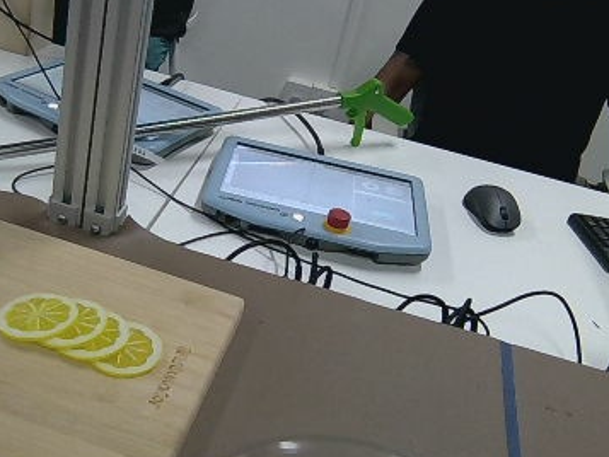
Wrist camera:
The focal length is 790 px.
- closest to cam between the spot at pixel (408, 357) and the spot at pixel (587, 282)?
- the spot at pixel (408, 357)
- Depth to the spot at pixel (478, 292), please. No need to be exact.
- roughly 1001 millimeters
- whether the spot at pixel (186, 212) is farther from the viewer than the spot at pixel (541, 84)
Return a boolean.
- false
